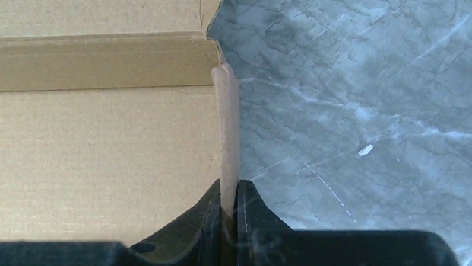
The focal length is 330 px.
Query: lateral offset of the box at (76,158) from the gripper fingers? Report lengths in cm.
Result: 7.8 to the left
